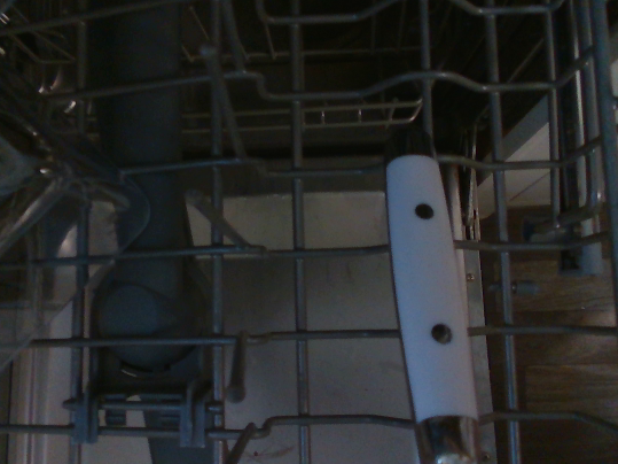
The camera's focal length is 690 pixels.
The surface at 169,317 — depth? 25.2 centimetres.
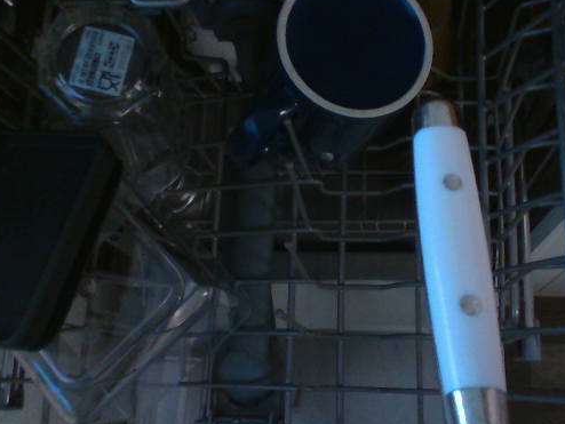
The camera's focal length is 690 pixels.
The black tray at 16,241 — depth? 33.1 centimetres.
